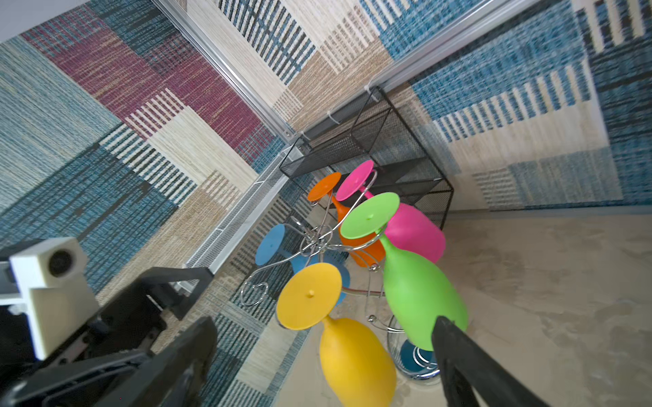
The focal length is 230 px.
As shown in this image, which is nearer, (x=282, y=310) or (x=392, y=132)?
(x=282, y=310)

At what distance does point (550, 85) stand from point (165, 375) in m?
0.51

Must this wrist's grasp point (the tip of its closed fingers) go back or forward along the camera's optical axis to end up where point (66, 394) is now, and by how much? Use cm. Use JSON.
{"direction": "forward", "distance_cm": 5.7}

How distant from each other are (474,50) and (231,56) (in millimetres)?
594

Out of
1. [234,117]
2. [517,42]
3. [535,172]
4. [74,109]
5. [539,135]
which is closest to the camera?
[517,42]

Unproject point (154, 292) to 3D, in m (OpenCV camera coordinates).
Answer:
(-0.188, 0.096, 0.255)

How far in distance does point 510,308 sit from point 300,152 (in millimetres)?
587

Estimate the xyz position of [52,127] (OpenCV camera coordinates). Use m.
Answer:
(-0.572, -0.146, 0.485)

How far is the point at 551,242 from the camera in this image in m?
0.41

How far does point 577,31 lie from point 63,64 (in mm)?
917

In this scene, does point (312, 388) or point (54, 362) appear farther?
point (312, 388)

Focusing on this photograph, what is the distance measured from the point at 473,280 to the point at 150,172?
0.77 meters

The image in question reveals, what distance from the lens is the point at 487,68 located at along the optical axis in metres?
0.36

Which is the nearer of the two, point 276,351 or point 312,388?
point 312,388

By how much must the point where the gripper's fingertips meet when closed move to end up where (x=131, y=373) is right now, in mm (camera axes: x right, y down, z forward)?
(-138, 68, 73)

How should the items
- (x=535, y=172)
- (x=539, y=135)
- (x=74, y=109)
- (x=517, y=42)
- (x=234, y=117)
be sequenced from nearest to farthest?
(x=517, y=42)
(x=539, y=135)
(x=535, y=172)
(x=74, y=109)
(x=234, y=117)

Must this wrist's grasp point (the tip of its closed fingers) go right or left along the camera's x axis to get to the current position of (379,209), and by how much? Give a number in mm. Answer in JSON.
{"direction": "right", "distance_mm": 64}

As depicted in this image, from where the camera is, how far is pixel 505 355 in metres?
0.36

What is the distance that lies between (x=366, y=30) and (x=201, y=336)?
1.566 feet

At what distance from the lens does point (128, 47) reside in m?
0.57

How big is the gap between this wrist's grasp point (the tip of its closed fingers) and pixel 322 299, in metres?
0.14

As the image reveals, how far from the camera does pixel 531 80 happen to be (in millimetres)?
345

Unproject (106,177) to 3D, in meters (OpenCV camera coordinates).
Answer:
(-0.495, -0.051, 0.526)

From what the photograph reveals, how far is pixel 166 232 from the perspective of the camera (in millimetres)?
582

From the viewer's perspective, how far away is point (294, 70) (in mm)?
559

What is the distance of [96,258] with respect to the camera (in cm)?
50.6

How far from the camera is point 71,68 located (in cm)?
50.9
